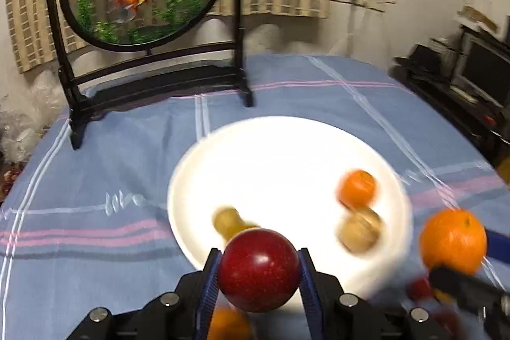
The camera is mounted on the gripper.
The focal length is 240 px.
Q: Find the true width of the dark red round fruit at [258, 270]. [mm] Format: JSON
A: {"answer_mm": 35}
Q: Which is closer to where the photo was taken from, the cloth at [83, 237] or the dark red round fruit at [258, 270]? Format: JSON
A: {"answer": "dark red round fruit"}
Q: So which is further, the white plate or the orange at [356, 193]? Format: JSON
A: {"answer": "white plate"}
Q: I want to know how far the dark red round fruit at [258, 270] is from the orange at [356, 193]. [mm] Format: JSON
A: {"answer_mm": 180}
